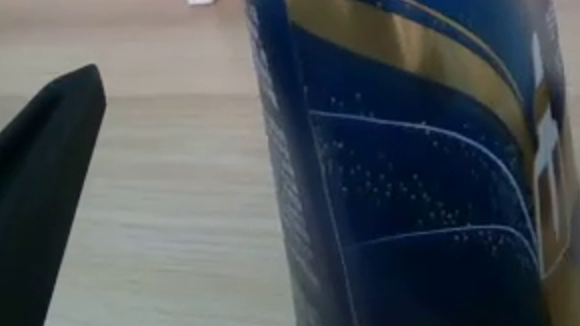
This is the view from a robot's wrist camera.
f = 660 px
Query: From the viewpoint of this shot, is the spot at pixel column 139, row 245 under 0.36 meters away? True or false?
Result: True
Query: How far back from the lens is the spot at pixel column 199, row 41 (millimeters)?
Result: The camera is 373 millimeters from the spot at pixel column 199, row 41.
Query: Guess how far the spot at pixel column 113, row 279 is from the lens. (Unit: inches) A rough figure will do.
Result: It's about 9 inches away.
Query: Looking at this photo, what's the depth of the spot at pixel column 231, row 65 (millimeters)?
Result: It's about 339 millimeters away.
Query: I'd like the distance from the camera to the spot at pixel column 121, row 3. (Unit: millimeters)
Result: Roughly 466 millimeters from the viewpoint.
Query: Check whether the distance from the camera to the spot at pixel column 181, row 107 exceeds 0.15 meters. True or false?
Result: True
